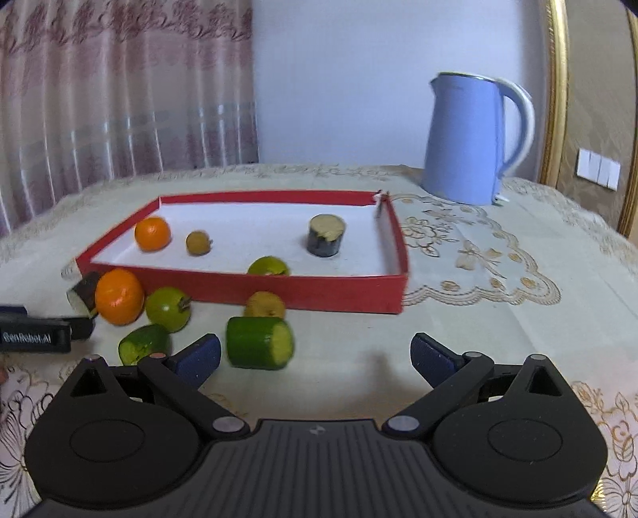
Is the point at (177, 75) located more distant from the camera compared to the green fruit near (268, 266)?
Yes.
Please report the distance between the lens and the red tray near (279, 289). Report lengths in mm.
About 212 mm.
Locate a dark sugarcane stub with one point.
(326, 235)
Which one is closer up, the point at (163, 142) or the point at (521, 111)?
The point at (521, 111).
